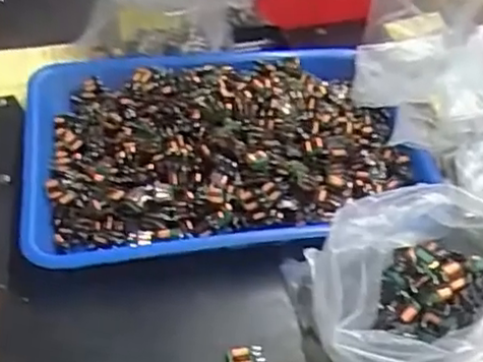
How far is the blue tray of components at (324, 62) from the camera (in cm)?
59.6
